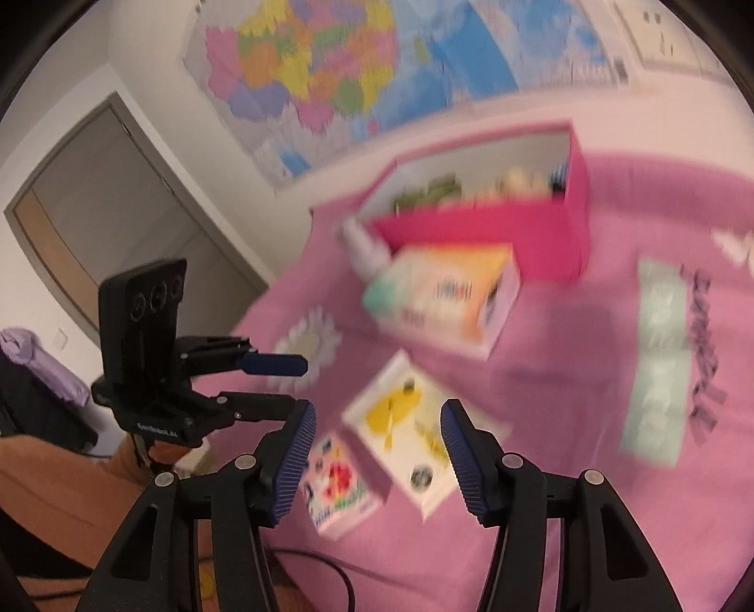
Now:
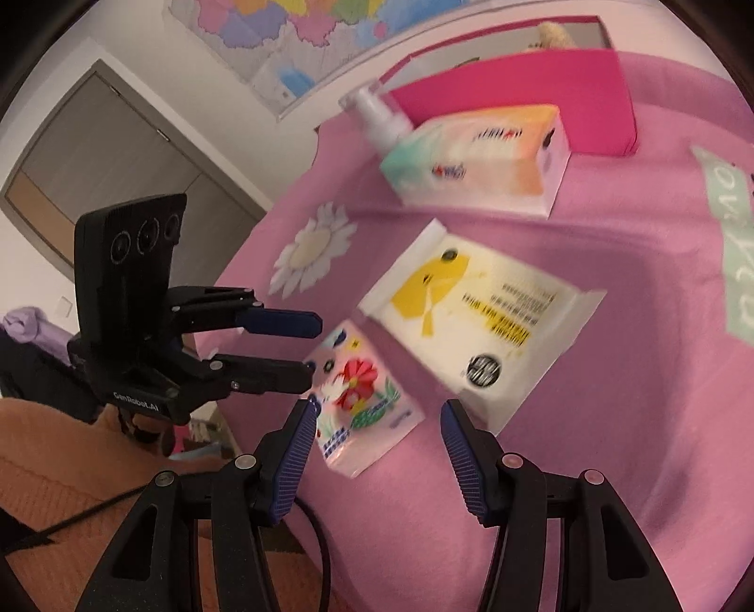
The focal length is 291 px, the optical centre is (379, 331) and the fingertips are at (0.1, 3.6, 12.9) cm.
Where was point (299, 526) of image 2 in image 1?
[294, 568]
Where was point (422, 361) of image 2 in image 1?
[382, 466]
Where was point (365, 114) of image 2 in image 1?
[351, 245]
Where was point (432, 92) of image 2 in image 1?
[408, 225]
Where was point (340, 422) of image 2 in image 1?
[326, 504]
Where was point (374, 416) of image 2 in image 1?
[349, 504]
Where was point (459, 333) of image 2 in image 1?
[409, 449]
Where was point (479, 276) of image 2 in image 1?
[427, 409]
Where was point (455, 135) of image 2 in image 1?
[421, 283]
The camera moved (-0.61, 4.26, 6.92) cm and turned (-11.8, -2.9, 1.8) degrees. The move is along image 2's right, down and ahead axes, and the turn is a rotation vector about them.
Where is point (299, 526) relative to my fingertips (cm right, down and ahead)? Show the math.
In image 1: (294, 568)
Lens distortion: too large to triangulate
Depth by eye ≈ 14.2 cm
Right of the camera ≈ -4.8 cm
Down from the camera ≈ 11.8 cm
From the fingertips = (right, down, depth) - fingertips = (-4.8, 11.8, 14.2) - (0.1, 3.6, 12.9) = (-4.9, 8.2, 1.3) cm
Between the fingers? no
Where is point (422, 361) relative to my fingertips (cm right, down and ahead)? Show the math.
In image 1: (382, 466)
Lens distortion: too large to triangulate
Depth by eye ≈ 14.9 cm
Right of the camera = (x - centre x) * depth / focal length = (422 - 379) * 14.9 / 291 = 2.2 cm
Down from the camera = (y - centre y) * depth / focal length = (361 - 331) * 14.9 / 291 = 1.5 cm
From the fingertips = (right, down, depth) - fingertips = (2.2, 1.5, 14.9) - (0.1, 3.6, 12.9) = (2.1, -2.1, 2.0) cm
Between the fingers? no
